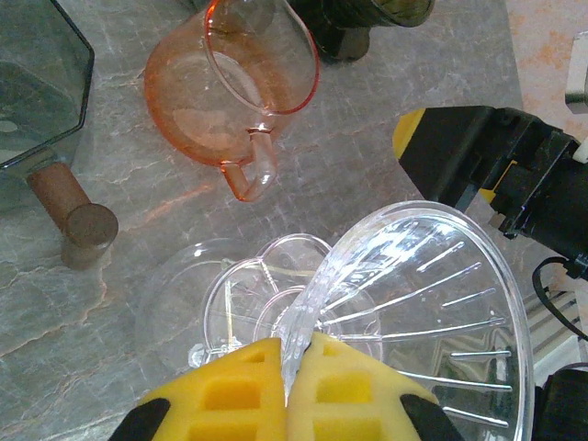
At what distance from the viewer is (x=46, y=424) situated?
0.20m

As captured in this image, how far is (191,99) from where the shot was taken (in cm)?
25.9

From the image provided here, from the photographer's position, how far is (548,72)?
57.6 cm

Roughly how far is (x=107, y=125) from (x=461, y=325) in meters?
0.23

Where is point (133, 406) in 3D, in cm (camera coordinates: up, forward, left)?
(-11.8, 22.7, 9.9)

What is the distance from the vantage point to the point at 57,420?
0.675 ft

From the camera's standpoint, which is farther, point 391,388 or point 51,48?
point 51,48

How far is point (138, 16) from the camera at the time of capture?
0.25 metres

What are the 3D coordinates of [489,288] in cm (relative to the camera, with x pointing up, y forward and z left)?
(-2.5, 13.2, -7.4)

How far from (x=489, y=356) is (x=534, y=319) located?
1.548 ft

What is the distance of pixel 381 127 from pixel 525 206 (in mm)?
202

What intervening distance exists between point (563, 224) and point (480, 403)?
0.12 metres

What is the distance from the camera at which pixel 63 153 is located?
15.2 centimetres

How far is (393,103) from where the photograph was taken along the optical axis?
1.287 feet

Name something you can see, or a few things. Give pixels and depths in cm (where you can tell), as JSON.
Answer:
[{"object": "wooden handle", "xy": [73, 221], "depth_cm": 14.0}, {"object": "orange glass jug", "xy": [231, 111]}, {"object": "clear ribbed dripper", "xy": [431, 303]}]

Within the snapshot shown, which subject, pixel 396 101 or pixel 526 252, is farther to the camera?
pixel 526 252

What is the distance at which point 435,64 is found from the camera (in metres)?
0.44

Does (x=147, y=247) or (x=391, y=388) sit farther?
(x=147, y=247)
